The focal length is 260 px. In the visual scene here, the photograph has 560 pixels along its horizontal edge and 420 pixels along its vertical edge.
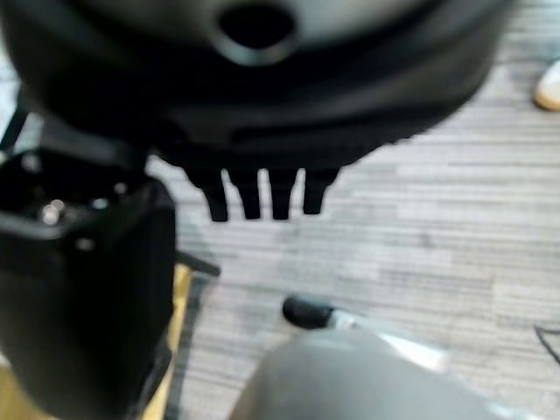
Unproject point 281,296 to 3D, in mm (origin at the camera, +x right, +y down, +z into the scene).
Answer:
(1, 174, 569)

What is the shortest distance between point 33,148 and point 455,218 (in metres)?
0.62

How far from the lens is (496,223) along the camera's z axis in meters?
0.51

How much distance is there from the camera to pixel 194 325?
590mm

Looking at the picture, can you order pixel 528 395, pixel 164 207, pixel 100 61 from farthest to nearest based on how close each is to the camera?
1. pixel 528 395
2. pixel 164 207
3. pixel 100 61

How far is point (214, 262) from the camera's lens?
2.047ft

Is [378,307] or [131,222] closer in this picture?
[131,222]

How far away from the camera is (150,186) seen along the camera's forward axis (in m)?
0.07

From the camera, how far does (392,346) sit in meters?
0.21

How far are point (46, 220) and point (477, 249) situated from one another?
2.042ft

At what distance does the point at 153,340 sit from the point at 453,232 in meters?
0.58

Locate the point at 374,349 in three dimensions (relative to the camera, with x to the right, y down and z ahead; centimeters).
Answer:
(5.8, 8.3, 16.3)

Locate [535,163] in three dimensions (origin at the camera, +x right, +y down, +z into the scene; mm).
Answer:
(511, -105, 524)

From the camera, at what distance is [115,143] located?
65mm

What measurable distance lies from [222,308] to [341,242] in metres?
0.30

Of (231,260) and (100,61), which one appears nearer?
(100,61)

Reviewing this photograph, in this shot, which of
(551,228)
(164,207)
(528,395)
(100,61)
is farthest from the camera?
(551,228)

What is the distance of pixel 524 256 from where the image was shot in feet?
1.58

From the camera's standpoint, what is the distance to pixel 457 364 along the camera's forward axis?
0.46m

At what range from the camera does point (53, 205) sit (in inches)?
2.53

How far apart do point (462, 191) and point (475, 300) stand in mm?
216

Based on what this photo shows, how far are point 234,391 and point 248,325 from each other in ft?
0.42

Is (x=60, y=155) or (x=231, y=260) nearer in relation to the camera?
(x=60, y=155)
